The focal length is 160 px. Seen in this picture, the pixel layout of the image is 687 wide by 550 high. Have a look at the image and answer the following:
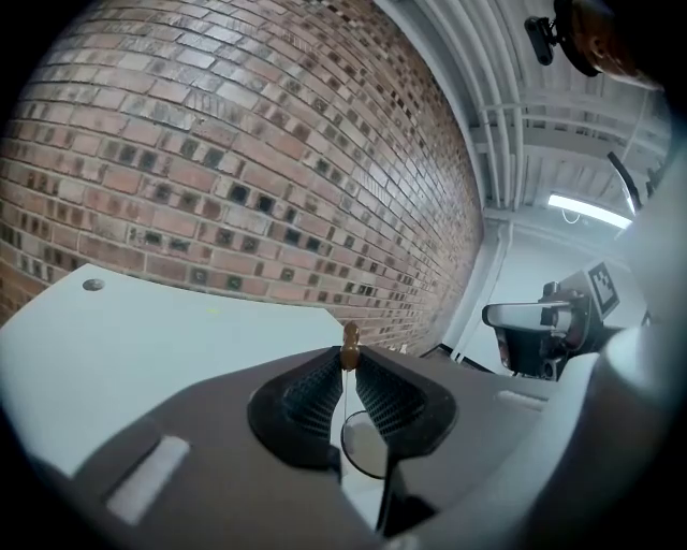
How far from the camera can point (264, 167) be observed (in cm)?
36.5

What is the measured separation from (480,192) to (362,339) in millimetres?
2370

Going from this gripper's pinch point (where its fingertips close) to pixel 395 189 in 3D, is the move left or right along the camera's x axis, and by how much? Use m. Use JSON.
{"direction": "right", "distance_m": 0.224}

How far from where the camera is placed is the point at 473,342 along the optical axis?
230.8cm

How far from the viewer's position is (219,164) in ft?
0.97

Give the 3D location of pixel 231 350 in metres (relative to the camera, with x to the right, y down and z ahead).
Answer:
(-0.227, 0.159, 0.264)

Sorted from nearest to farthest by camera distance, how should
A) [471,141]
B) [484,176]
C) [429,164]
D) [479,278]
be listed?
[429,164]
[471,141]
[484,176]
[479,278]

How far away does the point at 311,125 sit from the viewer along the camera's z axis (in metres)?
0.39

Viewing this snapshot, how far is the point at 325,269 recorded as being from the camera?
23.52 inches

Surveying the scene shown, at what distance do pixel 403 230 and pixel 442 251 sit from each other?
711mm

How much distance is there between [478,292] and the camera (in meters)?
2.51

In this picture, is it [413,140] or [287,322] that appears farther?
[413,140]

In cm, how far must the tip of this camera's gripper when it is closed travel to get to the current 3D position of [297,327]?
38.9

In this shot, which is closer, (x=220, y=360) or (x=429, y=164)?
(x=220, y=360)

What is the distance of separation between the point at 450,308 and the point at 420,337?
0.96 m

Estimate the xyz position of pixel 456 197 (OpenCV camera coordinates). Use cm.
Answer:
(96.5, -64.4, 117.4)

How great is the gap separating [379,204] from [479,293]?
3.07 m

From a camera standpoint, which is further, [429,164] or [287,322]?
[429,164]

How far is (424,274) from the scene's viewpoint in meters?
1.16

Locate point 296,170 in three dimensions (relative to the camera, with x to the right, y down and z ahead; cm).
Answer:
(-14.3, -29.6, 41.9)

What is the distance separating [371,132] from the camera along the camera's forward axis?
514 mm

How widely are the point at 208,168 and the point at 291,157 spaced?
0.22 m

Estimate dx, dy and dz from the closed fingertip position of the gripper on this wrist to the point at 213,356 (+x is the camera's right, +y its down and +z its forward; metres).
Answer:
(-0.252, 0.104, 0.119)

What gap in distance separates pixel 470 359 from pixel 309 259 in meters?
3.40

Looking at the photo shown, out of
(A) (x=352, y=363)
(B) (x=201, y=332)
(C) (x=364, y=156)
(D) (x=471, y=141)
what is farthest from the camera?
(D) (x=471, y=141)

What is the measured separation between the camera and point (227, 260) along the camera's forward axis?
38.5 cm

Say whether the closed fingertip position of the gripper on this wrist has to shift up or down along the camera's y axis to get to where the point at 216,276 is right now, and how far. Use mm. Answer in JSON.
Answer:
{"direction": "up", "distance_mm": 38}
